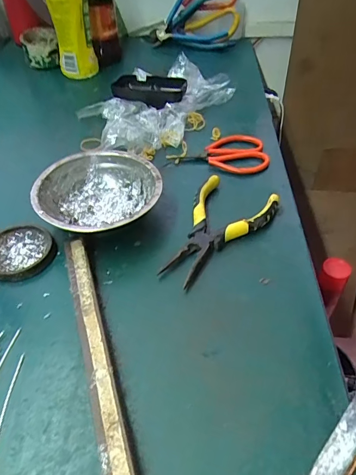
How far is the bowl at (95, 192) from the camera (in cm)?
39.7
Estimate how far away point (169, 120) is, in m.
0.51
